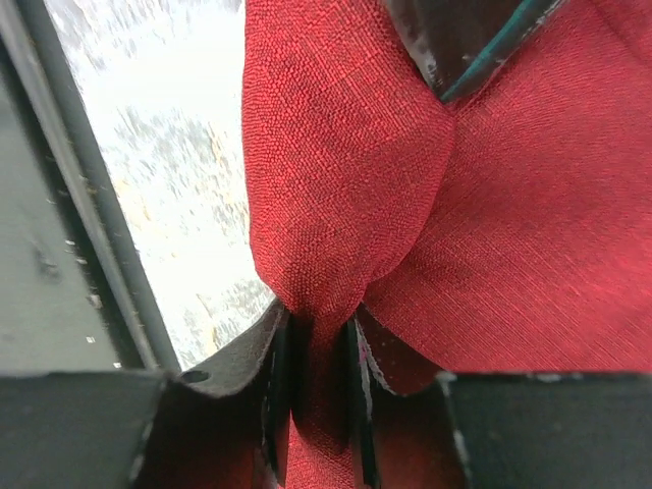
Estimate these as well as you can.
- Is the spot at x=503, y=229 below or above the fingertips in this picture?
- above
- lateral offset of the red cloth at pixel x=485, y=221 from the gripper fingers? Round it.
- right: 6cm
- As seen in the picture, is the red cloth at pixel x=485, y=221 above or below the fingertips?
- above
